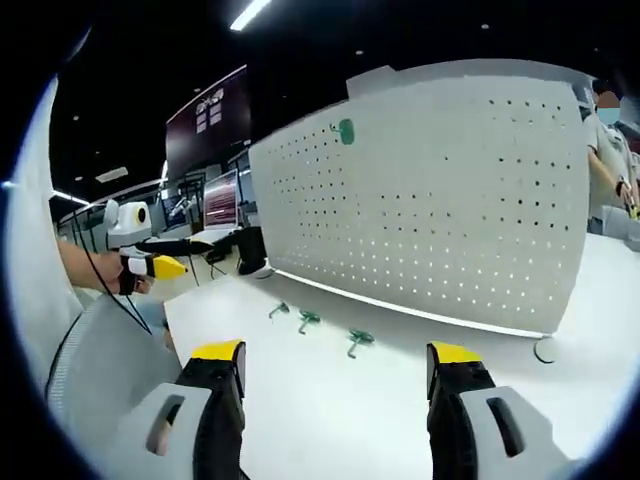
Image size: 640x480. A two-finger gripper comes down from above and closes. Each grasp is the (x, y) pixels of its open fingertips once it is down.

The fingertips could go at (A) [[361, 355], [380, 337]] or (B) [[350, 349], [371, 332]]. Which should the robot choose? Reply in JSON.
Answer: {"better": "B", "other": "slips"}

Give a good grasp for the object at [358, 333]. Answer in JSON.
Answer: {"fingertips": [[342, 344], [375, 331]]}

